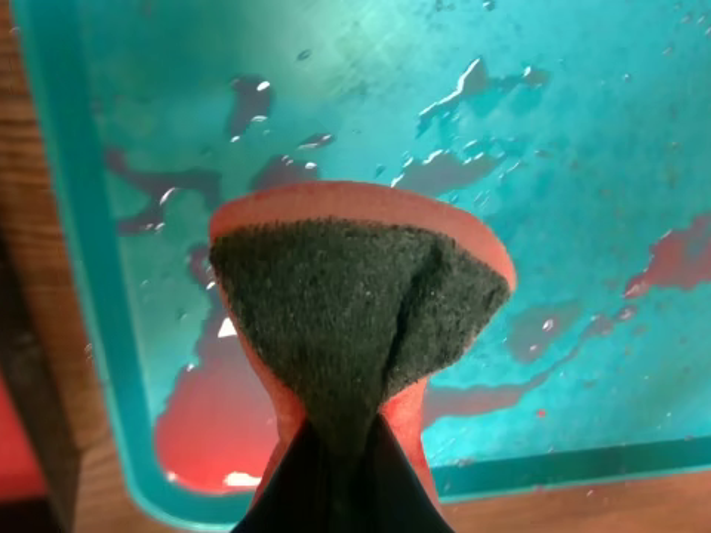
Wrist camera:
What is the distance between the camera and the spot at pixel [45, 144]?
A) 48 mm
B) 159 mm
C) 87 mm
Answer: B
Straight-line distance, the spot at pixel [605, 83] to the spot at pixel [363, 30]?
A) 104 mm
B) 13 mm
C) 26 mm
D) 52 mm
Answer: A
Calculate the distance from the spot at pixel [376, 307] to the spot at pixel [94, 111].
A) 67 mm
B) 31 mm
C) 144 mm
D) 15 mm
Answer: C
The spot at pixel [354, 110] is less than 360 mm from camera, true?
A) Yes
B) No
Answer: A
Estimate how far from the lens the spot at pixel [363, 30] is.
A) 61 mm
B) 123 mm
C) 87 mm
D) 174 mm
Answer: D
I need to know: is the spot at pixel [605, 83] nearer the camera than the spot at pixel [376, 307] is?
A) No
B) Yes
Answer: A
